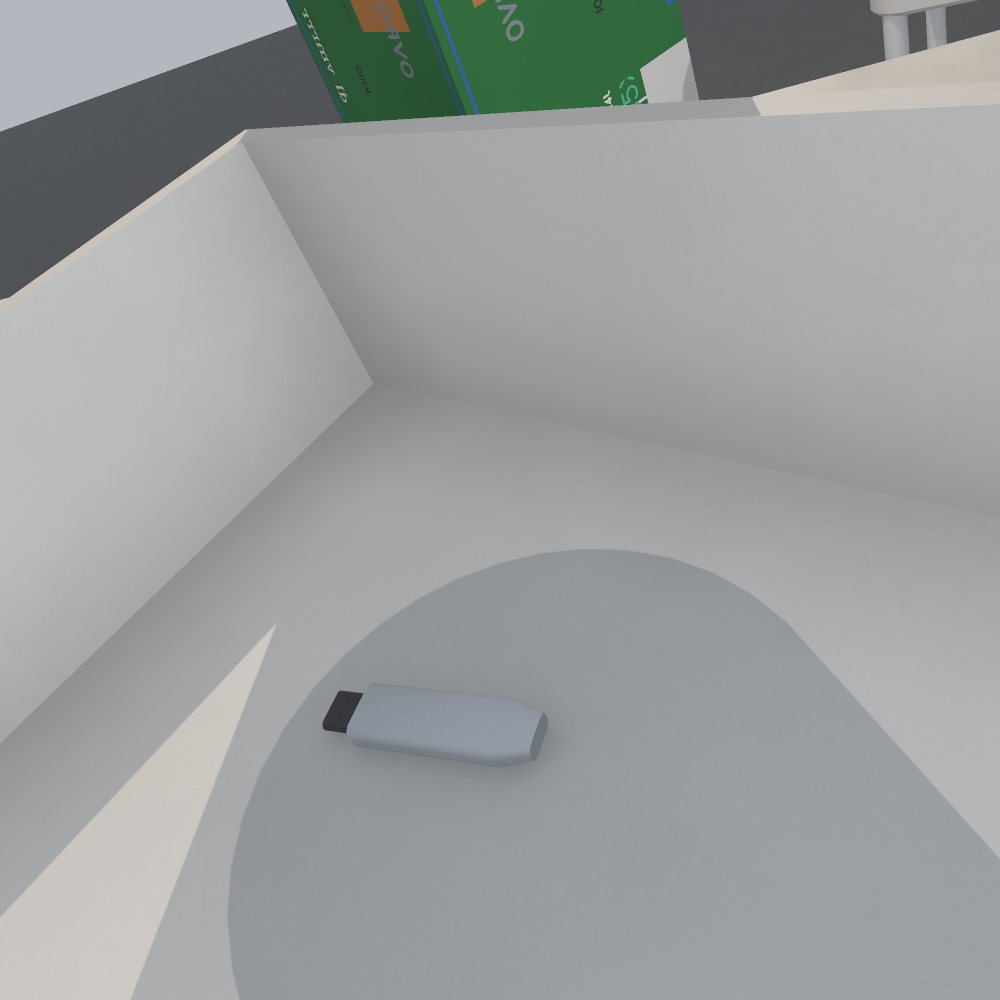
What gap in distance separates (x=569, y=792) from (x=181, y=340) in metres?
0.137

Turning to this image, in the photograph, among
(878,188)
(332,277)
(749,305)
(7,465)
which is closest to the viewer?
(878,188)

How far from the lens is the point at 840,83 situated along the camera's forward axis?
301 mm

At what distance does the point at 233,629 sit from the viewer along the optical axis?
205 millimetres

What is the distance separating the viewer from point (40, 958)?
6.31 inches

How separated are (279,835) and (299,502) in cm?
9.2

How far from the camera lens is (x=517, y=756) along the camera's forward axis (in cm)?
15.2

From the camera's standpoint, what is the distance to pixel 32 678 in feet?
0.681

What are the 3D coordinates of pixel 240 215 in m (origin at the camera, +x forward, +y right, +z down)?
(0.220, -0.061, -0.067)

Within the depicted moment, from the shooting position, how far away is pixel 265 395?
0.774 ft

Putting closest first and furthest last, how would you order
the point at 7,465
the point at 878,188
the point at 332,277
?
the point at 878,188 < the point at 7,465 < the point at 332,277

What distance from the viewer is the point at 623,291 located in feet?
0.570

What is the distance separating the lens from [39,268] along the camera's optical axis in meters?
3.100

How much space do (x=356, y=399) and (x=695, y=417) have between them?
0.351ft

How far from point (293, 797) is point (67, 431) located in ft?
0.312

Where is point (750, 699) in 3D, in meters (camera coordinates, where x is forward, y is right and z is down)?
(0.149, 0.040, 0.032)

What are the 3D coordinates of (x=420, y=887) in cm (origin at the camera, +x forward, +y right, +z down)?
(14.5, -1.2, 6.0)

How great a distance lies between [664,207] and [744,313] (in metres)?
0.023

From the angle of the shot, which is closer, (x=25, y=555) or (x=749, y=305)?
(x=749, y=305)

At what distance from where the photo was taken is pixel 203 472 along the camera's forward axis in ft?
0.747

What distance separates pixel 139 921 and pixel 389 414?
0.437ft

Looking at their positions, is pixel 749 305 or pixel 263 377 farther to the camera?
pixel 263 377
